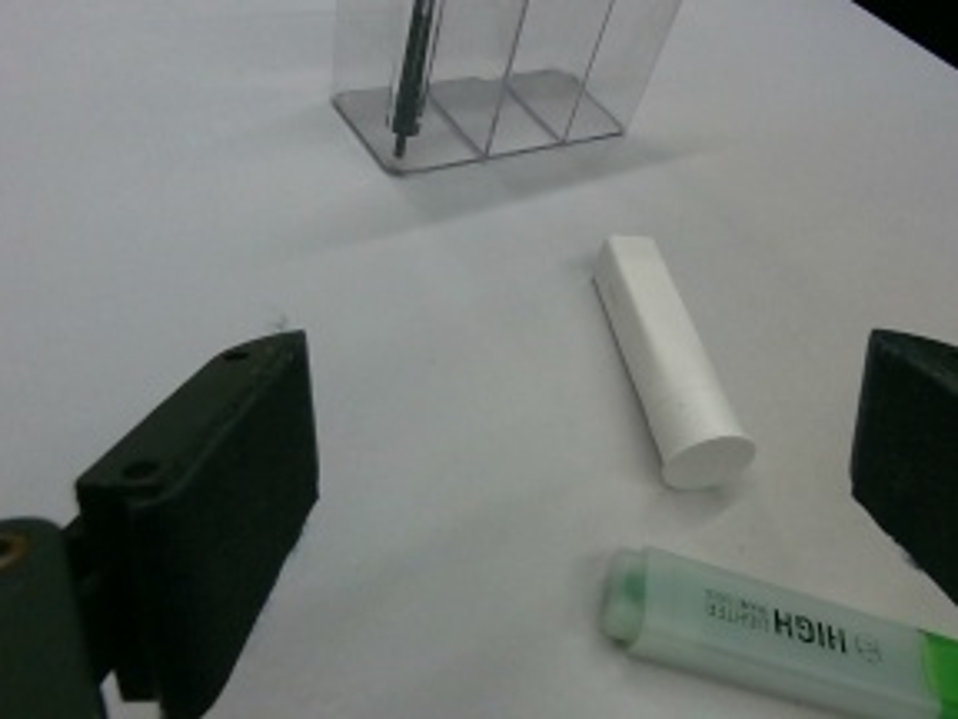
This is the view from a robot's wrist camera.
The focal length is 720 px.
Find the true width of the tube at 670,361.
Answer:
It measures about 0.024 m.
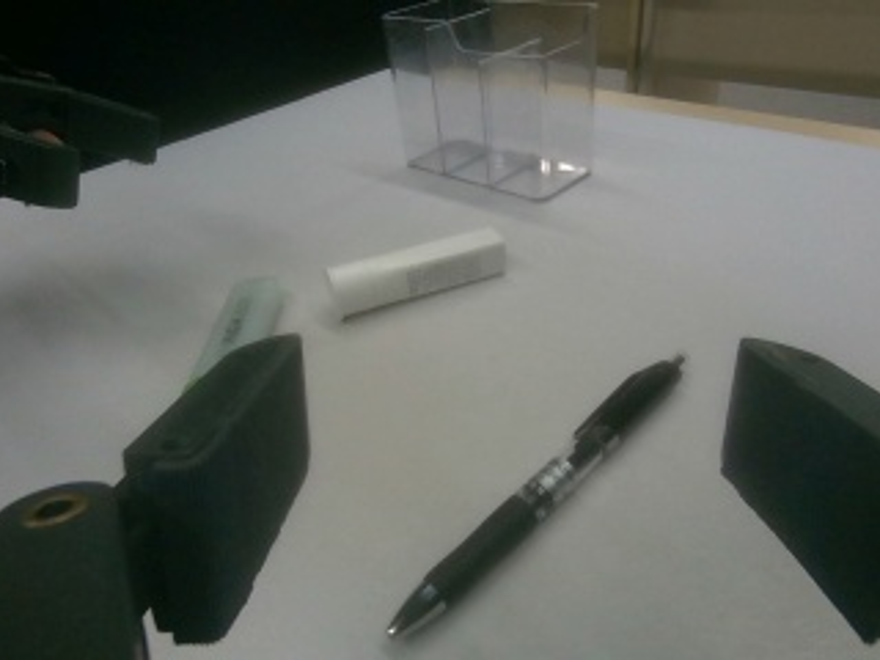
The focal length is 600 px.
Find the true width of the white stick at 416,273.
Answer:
It measures about 0.024 m.
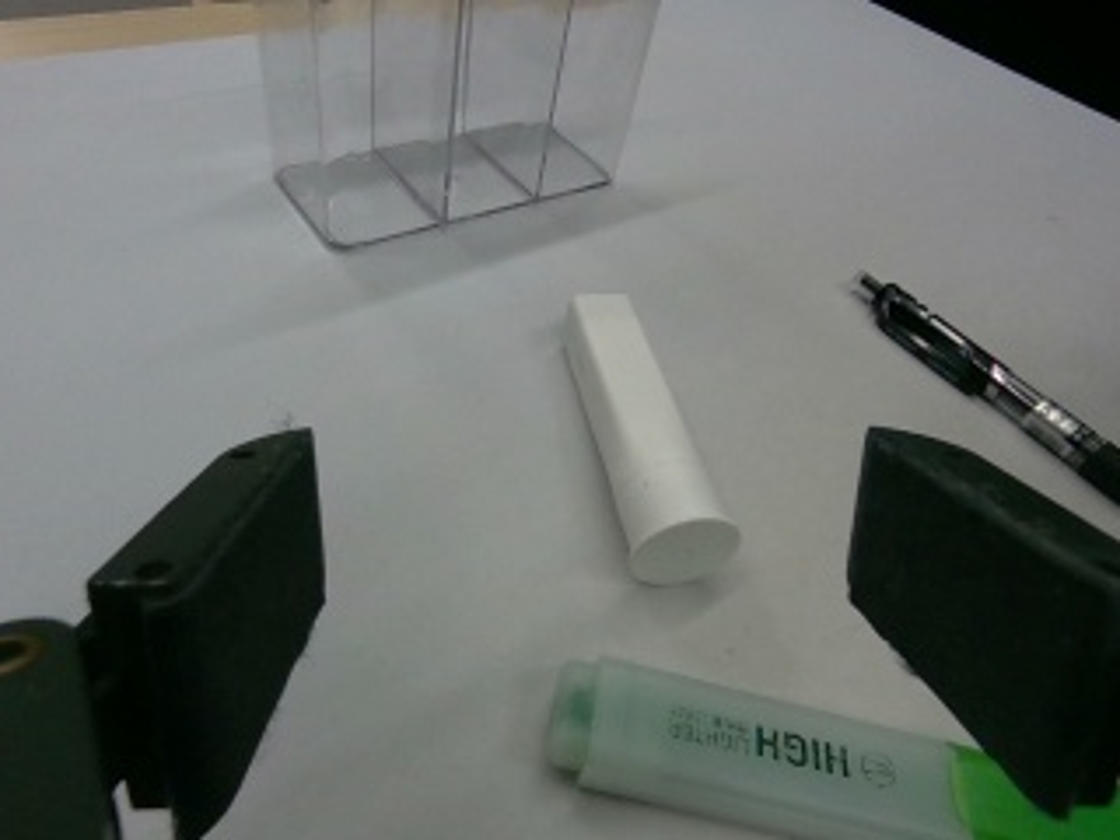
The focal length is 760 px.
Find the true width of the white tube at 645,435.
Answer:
It measures about 0.023 m.
